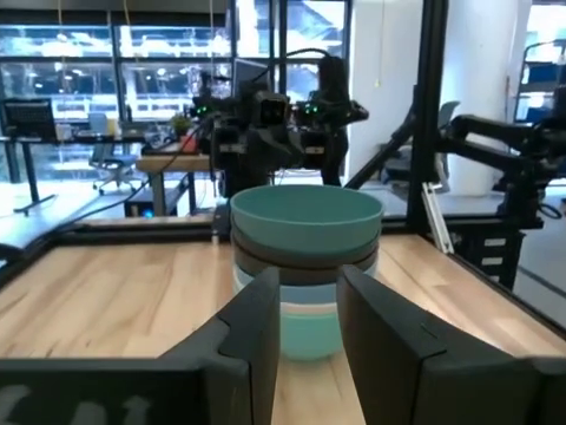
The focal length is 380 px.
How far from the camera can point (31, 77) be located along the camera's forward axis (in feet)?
13.53

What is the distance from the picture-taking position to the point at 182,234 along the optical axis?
2.474ft

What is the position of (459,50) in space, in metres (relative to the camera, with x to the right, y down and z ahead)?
(1.974, -1.819, 4.338)

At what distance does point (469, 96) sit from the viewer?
14.747ft

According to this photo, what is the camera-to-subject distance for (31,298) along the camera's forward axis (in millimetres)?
521

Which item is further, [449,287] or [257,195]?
[449,287]

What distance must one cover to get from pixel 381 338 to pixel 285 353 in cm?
32.3

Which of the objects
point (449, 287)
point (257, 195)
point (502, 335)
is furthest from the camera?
point (449, 287)

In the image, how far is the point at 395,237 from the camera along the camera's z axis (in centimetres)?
78.4

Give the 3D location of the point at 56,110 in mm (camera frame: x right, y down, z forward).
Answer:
(-2534, -1136, 4162)

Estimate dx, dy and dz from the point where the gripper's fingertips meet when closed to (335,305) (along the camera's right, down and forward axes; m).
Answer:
(0.039, 0.061, 0.227)

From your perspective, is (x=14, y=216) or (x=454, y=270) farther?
(x=14, y=216)

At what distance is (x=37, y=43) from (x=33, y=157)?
4.175 ft

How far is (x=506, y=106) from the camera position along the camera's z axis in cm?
455.8

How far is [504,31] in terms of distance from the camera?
4.33m

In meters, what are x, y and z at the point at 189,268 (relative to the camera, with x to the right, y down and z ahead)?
(-0.155, 0.093, 0.626)

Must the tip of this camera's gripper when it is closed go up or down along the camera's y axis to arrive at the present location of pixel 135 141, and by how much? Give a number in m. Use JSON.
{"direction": "up", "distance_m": 0.813}

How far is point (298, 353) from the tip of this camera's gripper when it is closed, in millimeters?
284

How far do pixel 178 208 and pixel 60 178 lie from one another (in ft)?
8.20

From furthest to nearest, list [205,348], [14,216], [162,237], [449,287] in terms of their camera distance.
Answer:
[14,216]
[162,237]
[449,287]
[205,348]

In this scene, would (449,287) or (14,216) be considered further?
(14,216)

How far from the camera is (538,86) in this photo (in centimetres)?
449.7

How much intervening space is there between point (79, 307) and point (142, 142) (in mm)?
4042

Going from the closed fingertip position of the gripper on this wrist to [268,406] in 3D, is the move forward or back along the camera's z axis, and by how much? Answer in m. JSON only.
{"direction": "back", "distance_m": 0.033}

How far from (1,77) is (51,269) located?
184.67 inches

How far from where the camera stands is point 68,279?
0.58m

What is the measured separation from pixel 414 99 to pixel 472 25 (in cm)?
440.3
